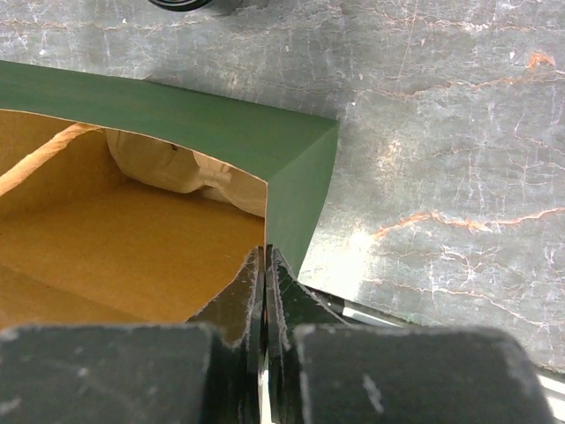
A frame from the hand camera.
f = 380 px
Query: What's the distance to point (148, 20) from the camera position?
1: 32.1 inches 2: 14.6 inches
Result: 2
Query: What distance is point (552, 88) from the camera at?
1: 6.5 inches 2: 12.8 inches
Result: 2
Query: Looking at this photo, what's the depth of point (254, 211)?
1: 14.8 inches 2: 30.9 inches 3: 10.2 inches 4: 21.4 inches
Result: 1
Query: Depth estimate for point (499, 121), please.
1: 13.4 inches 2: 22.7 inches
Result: 1
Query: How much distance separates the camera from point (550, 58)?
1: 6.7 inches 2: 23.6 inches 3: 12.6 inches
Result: 3
